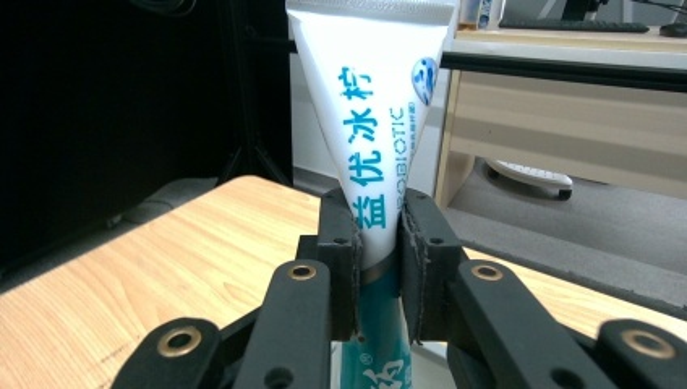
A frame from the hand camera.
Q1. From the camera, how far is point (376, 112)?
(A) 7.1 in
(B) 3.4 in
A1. B

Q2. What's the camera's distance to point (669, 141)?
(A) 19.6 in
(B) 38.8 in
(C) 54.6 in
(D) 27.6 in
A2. B

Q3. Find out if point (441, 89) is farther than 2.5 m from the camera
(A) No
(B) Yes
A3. A

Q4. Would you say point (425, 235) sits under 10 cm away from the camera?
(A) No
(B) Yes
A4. B

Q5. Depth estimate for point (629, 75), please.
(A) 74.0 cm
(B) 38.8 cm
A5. A

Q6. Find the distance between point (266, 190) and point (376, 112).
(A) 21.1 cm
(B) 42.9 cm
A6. B

